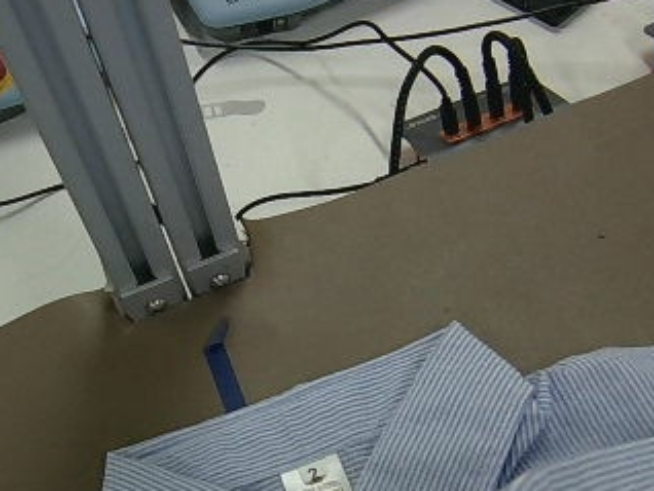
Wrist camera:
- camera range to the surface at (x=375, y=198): 48.5 centimetres
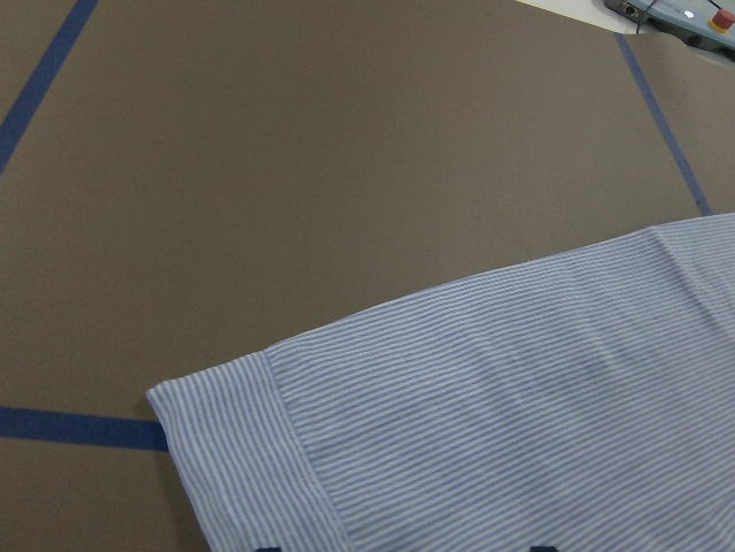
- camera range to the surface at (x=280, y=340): 21.3 centimetres
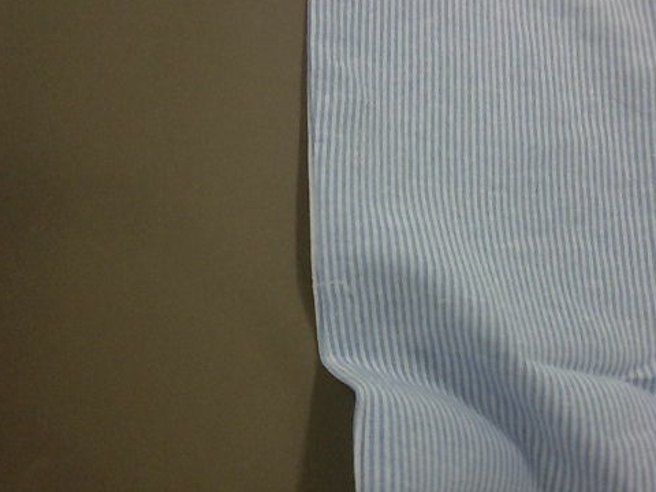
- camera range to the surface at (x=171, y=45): 20.6 centimetres
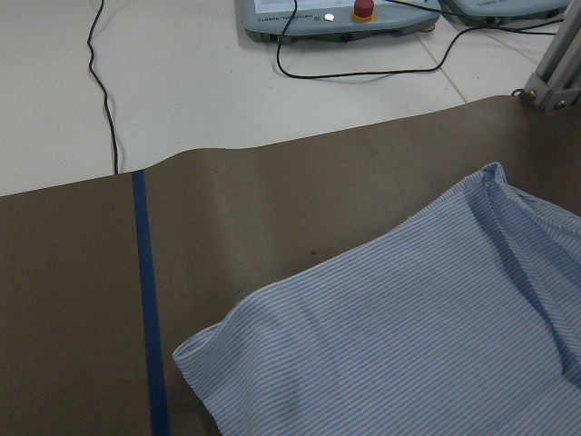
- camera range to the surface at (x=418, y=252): 30.9 centimetres
